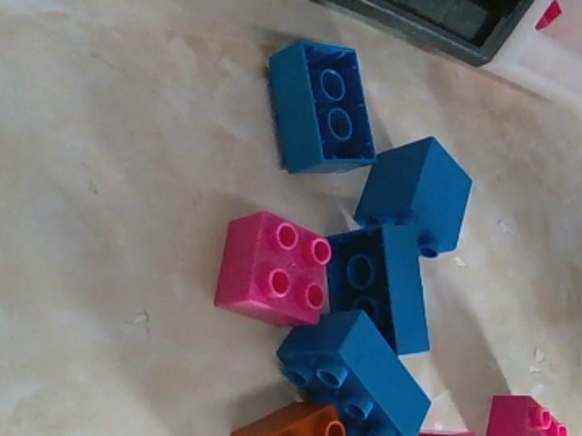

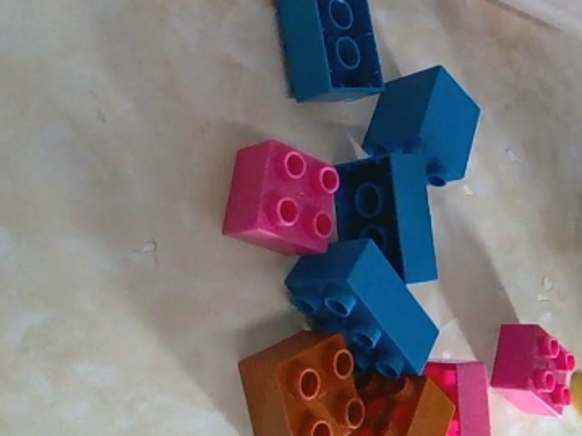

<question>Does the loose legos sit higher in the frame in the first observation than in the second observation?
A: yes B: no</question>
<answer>B</answer>
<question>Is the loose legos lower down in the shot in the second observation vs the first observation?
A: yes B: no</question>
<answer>B</answer>
